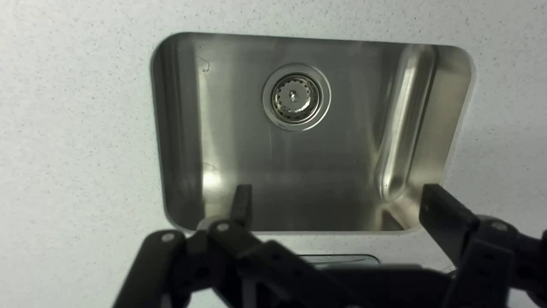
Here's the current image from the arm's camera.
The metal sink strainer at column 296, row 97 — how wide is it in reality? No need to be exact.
~5 inches
